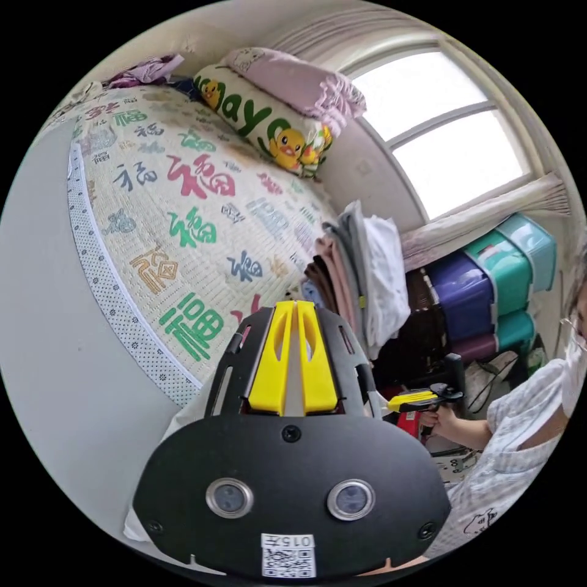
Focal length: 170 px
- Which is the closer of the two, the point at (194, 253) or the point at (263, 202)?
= point at (194, 253)
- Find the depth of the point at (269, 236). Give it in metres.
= 0.441
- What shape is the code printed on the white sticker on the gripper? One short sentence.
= The code on the sticker is square.
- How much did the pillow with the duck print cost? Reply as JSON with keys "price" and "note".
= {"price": null, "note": "can't tell the price from a photo"}
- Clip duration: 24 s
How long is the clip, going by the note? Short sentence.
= The clip is 24 s long.
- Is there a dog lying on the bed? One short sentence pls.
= No, there's no dog on the bed.
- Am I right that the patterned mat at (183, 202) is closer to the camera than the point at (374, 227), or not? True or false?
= True
